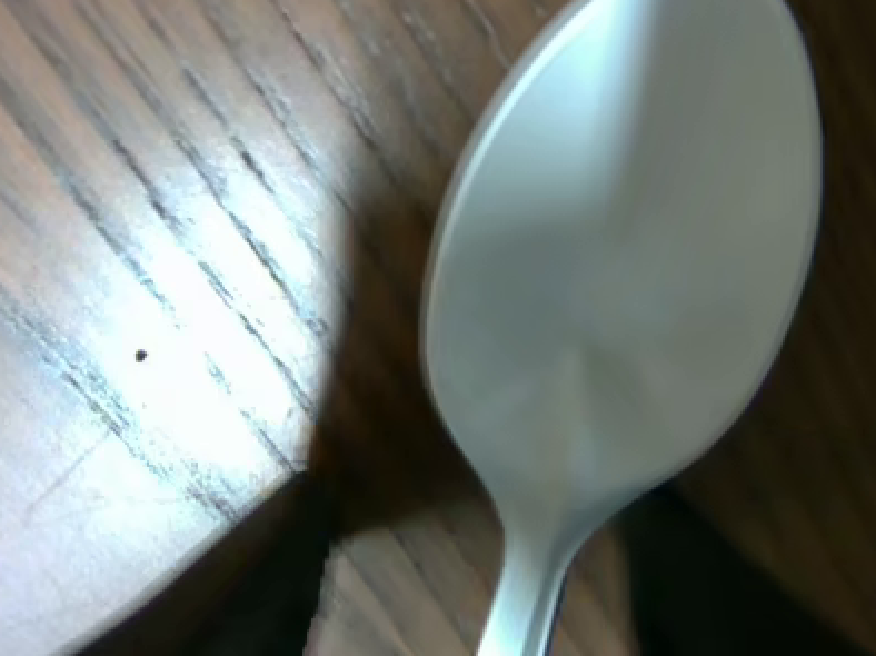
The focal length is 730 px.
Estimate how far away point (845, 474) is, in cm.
9.4
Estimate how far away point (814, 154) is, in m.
0.075
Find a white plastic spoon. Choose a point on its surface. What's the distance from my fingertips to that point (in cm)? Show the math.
Where the fingertips would meet: at (458, 513), depth ≈ 9.5 cm
White plastic spoon: at (621, 256), depth ≈ 7.7 cm
Ahead = object depth - fingertip depth = 7.7 - 9.5 = -1.8 cm
Right of the fingertips ≈ 1.8 cm
Down from the fingertips ≈ -3.4 cm
Distance = √(ahead² + right² + down²) = √((-1.8)² + 1.8² + (-3.4)²) = 4.2 cm
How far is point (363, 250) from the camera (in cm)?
8.5
